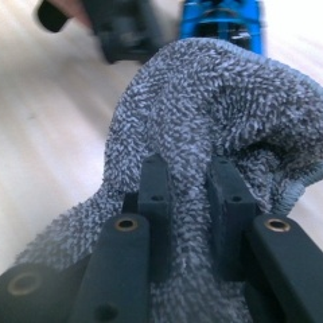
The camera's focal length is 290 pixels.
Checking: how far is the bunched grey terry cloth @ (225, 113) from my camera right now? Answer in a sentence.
It's 10.1cm away.
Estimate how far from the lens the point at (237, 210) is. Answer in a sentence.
I'd estimate 7.5cm.
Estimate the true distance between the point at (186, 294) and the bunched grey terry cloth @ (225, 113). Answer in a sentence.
I get 5.9cm.
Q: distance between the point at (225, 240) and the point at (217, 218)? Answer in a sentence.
I get 0.6cm.
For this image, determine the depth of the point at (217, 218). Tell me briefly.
Close to 8.1cm.
